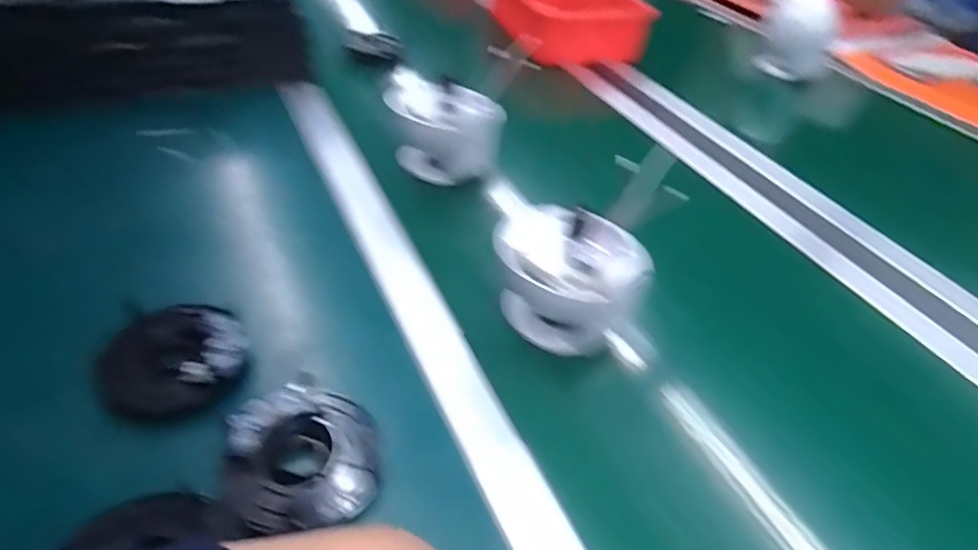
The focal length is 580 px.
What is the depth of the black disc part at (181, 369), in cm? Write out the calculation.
Edges: (93, 364), (249, 364)
True size ≈ 11.7 cm
Size in pixels = 249 − 93 = 156 px
Depth = focal length × true size / size in pixels = 580 × 11.7 / 156 = 43.5 cm
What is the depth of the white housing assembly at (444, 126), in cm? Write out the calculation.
Edges: (390, 112), (506, 112)
True size ≈ 13.3 cm
Size in pixels = 506 − 390 = 116 px
Depth = focal length × true size / size in pixels = 580 × 13.3 / 116 = 66.5 cm
